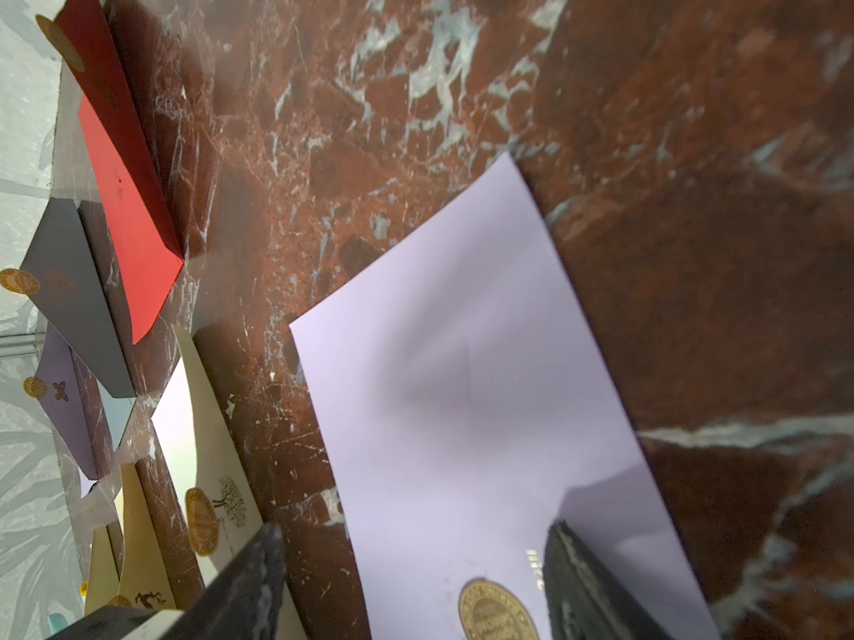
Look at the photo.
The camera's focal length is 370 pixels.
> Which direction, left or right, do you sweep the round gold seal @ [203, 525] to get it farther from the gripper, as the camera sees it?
Left
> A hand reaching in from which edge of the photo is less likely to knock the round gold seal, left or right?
Right
